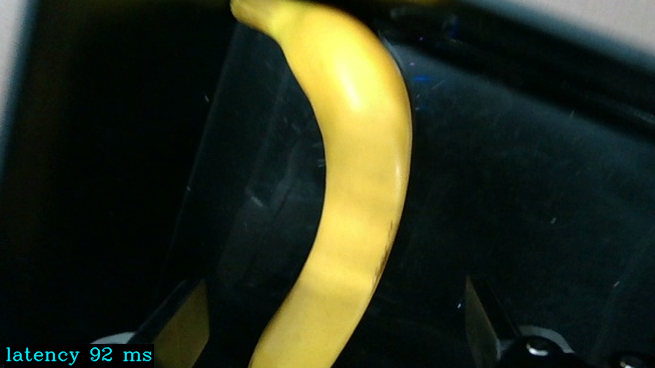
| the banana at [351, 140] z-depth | 0.163 m |
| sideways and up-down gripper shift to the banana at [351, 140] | right 0.005 m; up 0.055 m |
